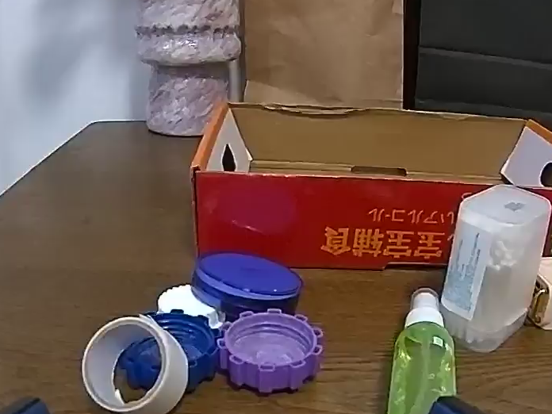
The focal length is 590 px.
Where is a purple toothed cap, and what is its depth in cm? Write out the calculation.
Position in the image: (271, 350)
Endpoints: (220, 352), (321, 352)
Size in pixels = 321 - 220 = 101 px
True size ~ 5.1 cm
Distance = focal length * true size / size in pixels = 590 * 5.1 / 101 = 29.8 cm
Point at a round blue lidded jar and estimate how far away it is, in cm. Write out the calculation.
Position in the image: (247, 283)
Endpoints: (192, 287), (301, 287)
Size in pixels = 301 - 192 = 109 px
True size ~ 6.4 cm
Distance = focal length * true size / size in pixels = 590 * 6.4 / 109 = 34.6 cm
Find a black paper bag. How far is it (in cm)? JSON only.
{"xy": [507, 13], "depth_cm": 61.9}
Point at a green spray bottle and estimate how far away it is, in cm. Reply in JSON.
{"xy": [420, 390], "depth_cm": 25.5}
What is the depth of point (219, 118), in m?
0.519
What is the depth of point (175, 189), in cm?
55.5
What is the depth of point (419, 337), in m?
0.289
